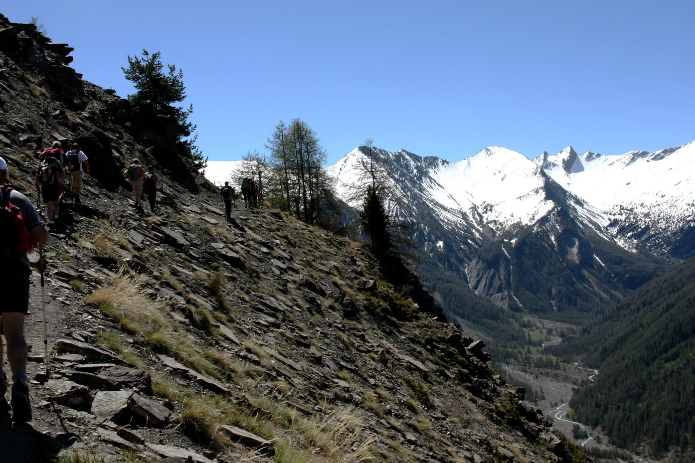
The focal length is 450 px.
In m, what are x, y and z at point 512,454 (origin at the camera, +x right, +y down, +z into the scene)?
(5.17, 6.98, 14.05)

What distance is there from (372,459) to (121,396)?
4263 millimetres

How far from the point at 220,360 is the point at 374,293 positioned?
13.7 meters

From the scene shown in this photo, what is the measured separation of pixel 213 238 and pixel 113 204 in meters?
3.77

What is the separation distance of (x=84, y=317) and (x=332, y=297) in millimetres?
11952

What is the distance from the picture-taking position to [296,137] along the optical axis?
4065 cm

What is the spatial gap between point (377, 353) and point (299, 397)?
6.70 meters

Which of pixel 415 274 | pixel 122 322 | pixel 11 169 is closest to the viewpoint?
pixel 122 322

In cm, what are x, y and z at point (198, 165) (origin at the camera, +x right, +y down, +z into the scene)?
(-1004, -445, 3018)

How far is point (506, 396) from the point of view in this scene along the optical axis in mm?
19763

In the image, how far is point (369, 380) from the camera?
42.4 feet

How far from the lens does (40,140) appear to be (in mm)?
16891

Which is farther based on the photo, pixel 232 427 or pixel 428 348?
pixel 428 348

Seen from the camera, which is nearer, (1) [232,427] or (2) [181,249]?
(1) [232,427]

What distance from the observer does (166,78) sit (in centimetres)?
2821

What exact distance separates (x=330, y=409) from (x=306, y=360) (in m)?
2.58

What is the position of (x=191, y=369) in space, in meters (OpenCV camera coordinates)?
(-2.58, 2.28, 7.49)

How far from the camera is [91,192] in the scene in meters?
16.4

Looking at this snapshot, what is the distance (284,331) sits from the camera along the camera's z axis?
12712 mm

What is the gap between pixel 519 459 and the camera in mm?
14276

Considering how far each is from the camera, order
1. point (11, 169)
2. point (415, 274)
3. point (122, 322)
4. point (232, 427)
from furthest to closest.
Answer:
point (415, 274), point (11, 169), point (122, 322), point (232, 427)

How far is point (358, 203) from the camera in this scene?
34.5 metres

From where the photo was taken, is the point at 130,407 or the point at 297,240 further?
the point at 297,240
